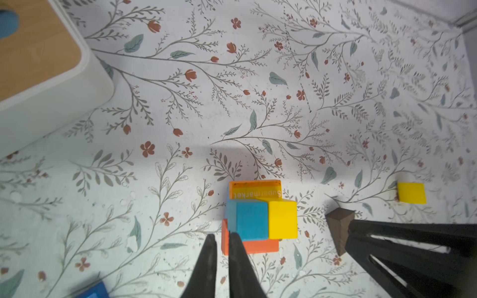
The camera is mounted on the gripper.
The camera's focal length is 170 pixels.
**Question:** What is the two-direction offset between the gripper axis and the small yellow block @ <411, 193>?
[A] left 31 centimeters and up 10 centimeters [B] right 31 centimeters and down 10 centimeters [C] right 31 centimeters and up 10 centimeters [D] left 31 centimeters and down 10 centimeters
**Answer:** [B]

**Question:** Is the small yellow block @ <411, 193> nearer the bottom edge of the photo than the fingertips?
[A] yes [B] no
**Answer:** [B]

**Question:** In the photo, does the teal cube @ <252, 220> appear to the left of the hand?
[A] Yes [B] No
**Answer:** [B]

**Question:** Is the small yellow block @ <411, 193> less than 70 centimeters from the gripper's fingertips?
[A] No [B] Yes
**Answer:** [B]

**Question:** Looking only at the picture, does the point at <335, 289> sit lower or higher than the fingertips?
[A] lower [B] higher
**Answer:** [A]

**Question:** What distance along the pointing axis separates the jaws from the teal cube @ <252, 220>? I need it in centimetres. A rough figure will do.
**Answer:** 4 centimeters.

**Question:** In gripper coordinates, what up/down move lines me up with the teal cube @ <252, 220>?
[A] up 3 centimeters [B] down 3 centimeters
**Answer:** [B]

